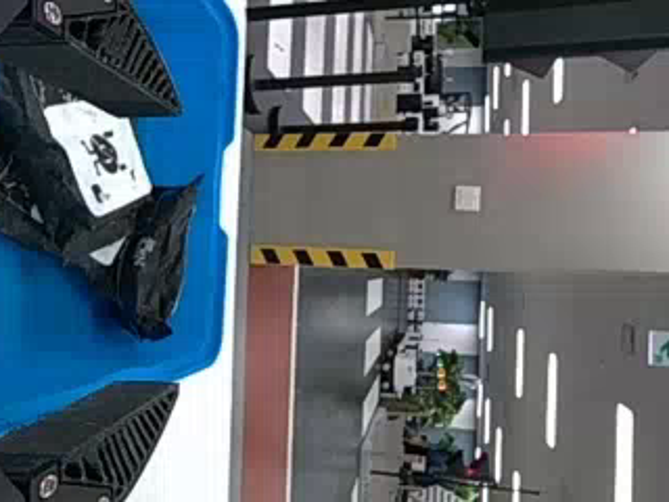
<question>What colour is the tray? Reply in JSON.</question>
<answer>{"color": "blue"}</answer>
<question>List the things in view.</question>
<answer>There are black packages, a blue tray, black gripper fingers, a grey pillar with striped edges, plants and ceiling lights.</answer>
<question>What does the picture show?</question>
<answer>A sideways view of black plastic packages in a blue tray between black gripper fingers, with a large indoor space behind.</answer>
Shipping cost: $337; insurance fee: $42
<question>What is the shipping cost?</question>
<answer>The shipping cost is $337.</answer>
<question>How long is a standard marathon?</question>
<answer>About 42.2 kilometres</answer>
<question>Distance of the surface at [237, 457] from the lens? (in m) Number only.</question>
<answer>2.39</answer>
<question>What distance separates the surface at [596, 90] from the surface at [256, 337]? (in m) Number only.</question>
<answer>4.00</answer>
<question>whats closer to the camera the surface at [596, 90] or the packets @ [101, 166]</question>
<answer>packets @ [101, 166]</answer>
<question>Quick one: depth of the surface at [536, 310]? (in m) Number only.</question>
<answer>6.10</answer>
